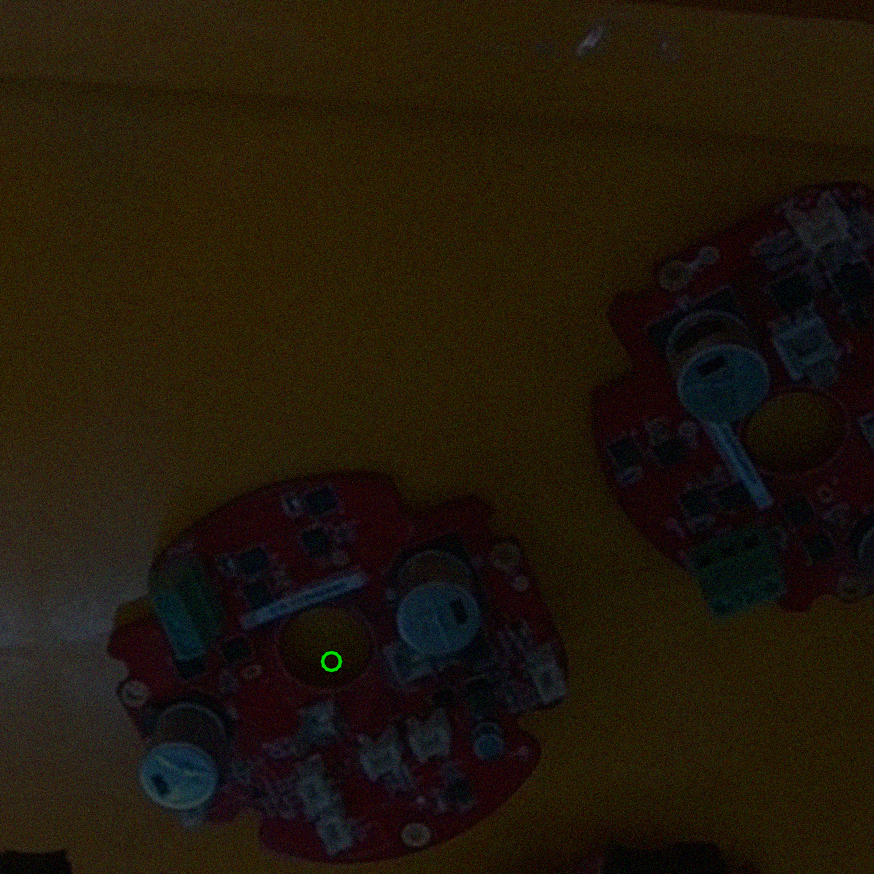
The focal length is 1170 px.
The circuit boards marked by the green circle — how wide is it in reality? I'd say 9.2 cm.
